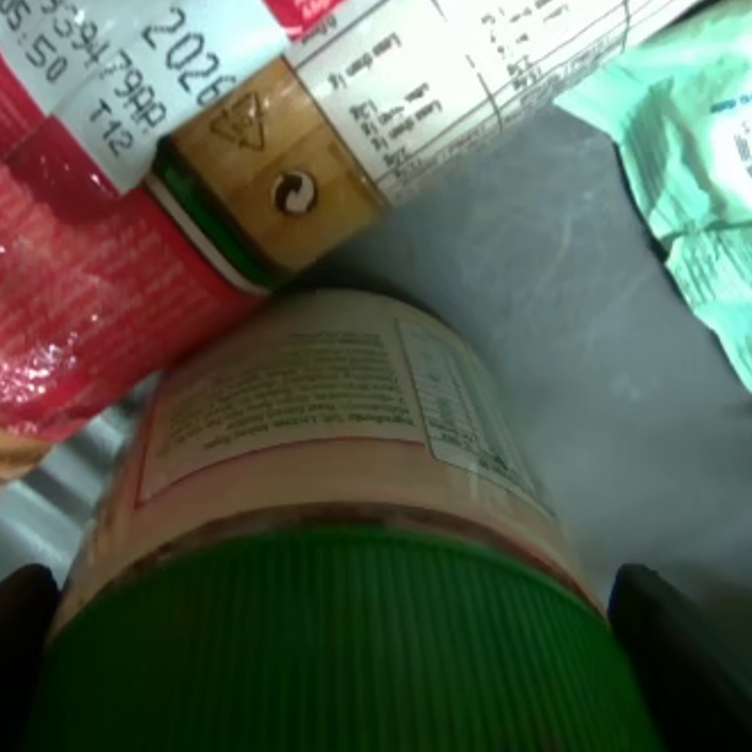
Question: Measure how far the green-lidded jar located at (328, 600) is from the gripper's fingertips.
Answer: 0.032 m.

